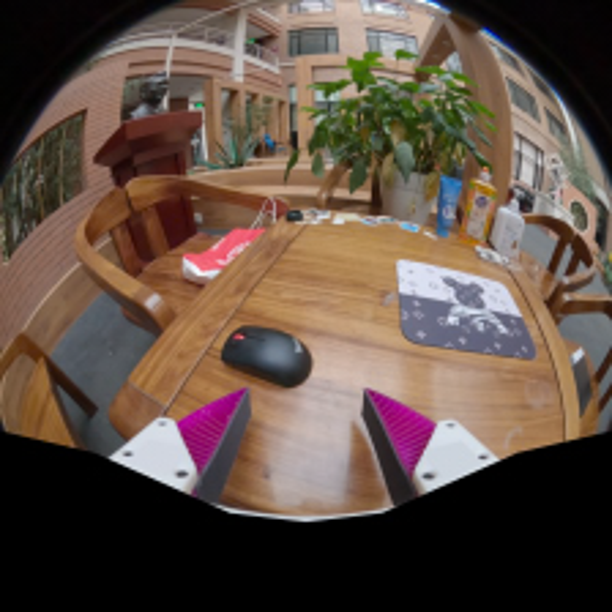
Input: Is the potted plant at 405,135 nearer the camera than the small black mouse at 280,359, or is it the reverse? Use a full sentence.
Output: Of the two, the potted plant at 405,135 and the small black mouse at 280,359, the one nearest the camera is the small black mouse.
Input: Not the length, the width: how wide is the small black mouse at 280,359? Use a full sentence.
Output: A grasp on the small black mouse at 280,359 requires a jaw opening of about 48 mm.
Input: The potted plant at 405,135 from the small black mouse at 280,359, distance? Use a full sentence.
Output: The distance of the potted plant at 405,135 from the small black mouse at 280,359 is about 991 mm.
